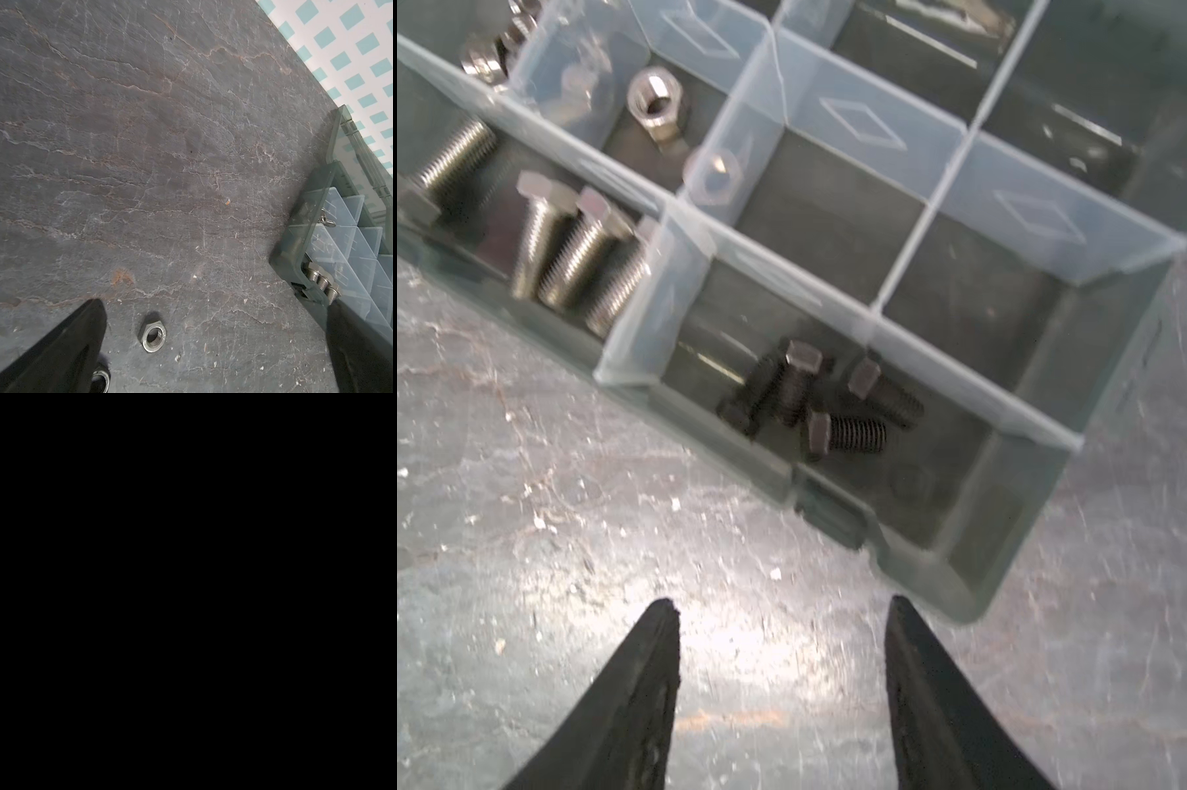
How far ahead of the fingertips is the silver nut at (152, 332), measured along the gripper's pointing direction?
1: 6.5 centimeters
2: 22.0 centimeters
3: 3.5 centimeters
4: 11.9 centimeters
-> 1
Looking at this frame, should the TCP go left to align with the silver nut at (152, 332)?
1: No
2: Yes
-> 2
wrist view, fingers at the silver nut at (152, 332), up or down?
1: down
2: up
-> 1
